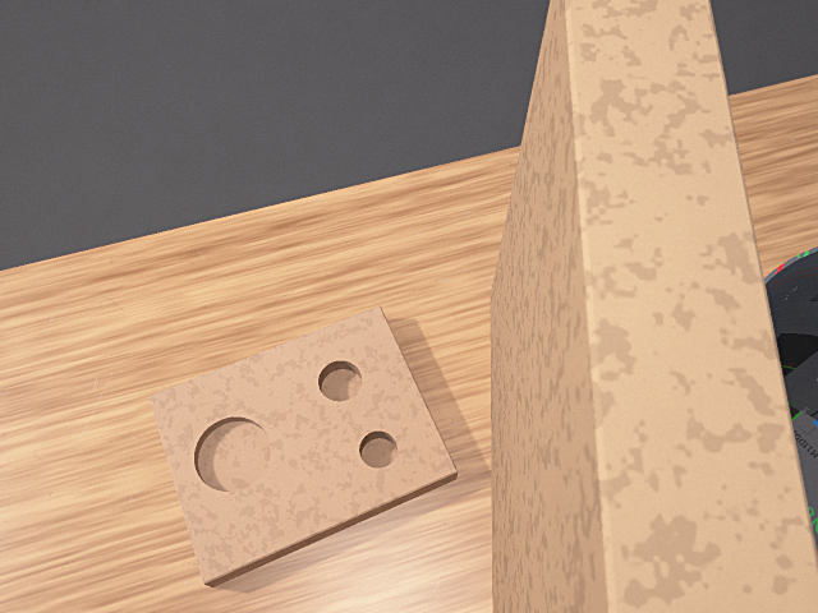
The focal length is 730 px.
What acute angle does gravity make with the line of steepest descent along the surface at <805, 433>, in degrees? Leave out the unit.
90

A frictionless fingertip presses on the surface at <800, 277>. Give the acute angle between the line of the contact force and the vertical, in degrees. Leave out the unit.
89

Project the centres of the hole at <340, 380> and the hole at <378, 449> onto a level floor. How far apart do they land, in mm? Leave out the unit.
27

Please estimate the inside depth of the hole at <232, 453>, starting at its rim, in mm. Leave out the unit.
5

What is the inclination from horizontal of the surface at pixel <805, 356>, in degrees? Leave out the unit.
82

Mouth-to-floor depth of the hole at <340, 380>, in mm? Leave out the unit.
8

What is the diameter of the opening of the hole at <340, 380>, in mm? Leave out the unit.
15

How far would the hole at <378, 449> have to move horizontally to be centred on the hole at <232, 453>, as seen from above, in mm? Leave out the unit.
47

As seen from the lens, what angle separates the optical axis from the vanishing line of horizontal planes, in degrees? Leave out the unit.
64

